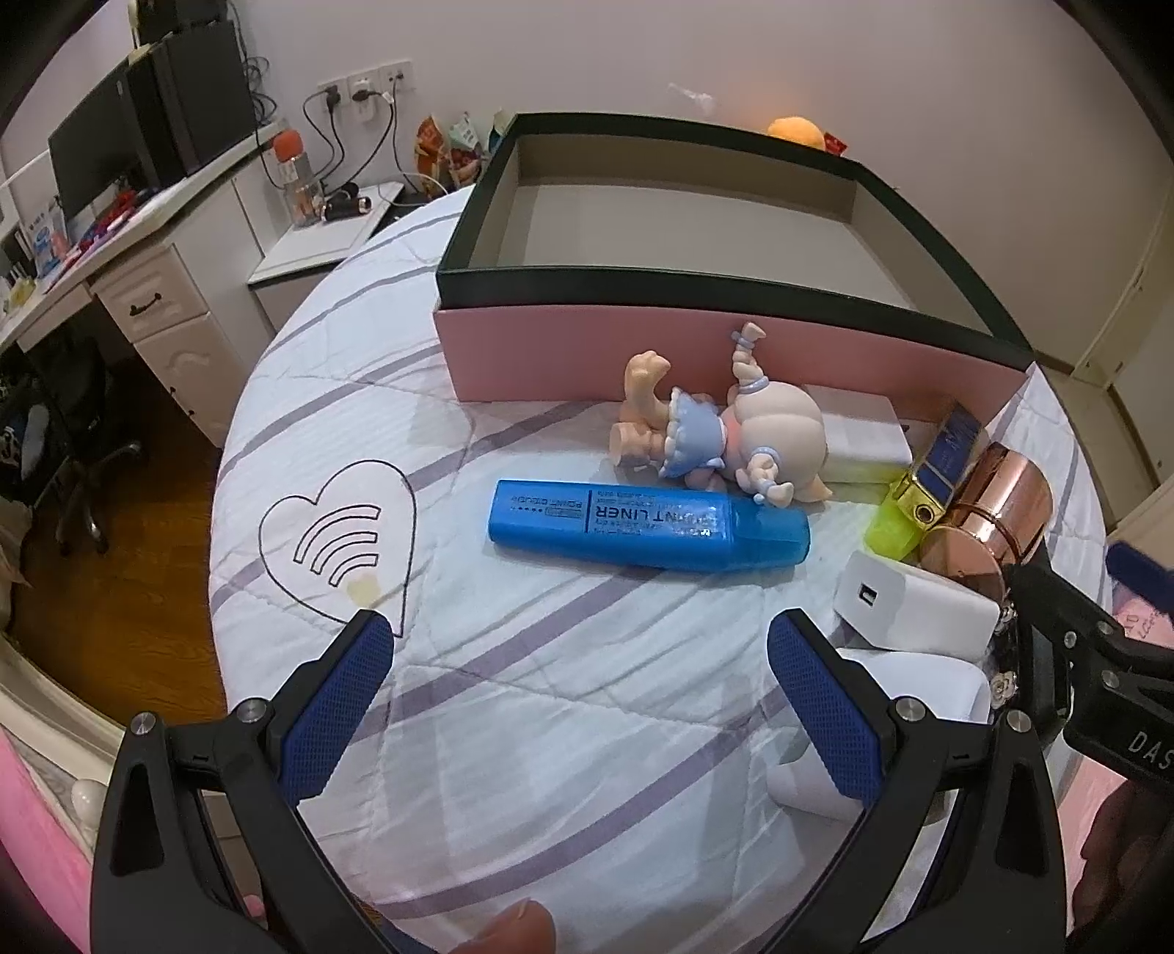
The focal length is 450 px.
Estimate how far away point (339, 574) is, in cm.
13.6
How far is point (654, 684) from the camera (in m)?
0.121
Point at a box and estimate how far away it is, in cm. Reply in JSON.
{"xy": [605, 240], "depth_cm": 23.8}
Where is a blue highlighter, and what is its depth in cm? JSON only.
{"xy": [666, 528], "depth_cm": 13.5}
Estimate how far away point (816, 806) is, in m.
0.090
